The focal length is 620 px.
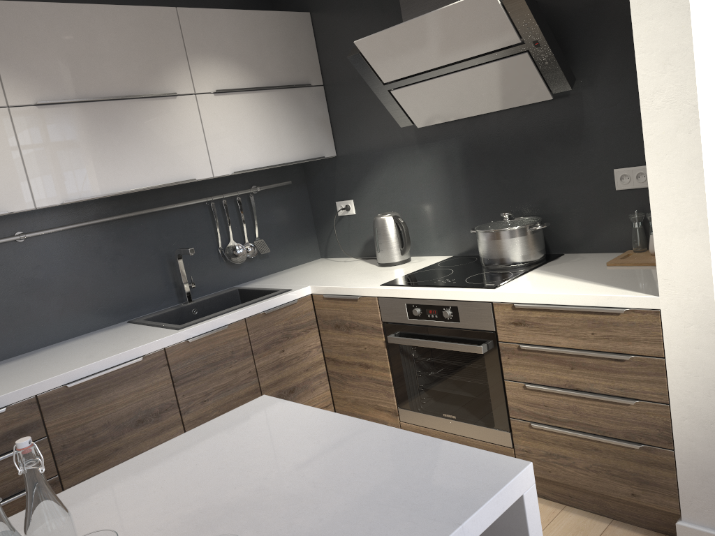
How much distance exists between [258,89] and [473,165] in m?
1.17

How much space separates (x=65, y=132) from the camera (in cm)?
253

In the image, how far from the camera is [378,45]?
266 centimetres

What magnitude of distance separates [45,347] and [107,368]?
585mm

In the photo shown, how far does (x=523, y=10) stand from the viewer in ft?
7.27

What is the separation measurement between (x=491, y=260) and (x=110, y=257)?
1.79 metres

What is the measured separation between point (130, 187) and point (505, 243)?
1634mm

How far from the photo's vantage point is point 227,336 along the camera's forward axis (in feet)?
8.96

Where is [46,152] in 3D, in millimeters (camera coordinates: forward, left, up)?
(2476, 1244, 462)

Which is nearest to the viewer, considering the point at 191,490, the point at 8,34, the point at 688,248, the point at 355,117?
the point at 191,490

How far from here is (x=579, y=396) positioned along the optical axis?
2.14m

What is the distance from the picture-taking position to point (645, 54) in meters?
1.72

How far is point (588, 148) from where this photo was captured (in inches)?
99.0

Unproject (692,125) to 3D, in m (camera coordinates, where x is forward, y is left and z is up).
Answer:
(1.68, -0.91, 0.39)

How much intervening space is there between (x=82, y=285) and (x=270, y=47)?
5.00 feet

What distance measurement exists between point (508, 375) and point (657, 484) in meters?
0.59

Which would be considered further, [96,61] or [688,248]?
[96,61]

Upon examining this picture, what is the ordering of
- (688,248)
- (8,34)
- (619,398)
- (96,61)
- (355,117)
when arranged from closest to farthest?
1. (688,248)
2. (619,398)
3. (8,34)
4. (96,61)
5. (355,117)

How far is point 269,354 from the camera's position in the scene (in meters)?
2.88

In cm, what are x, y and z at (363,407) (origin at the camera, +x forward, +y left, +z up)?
(300, -3, -67)

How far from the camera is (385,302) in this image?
2706 millimetres

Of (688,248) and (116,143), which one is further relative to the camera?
(116,143)
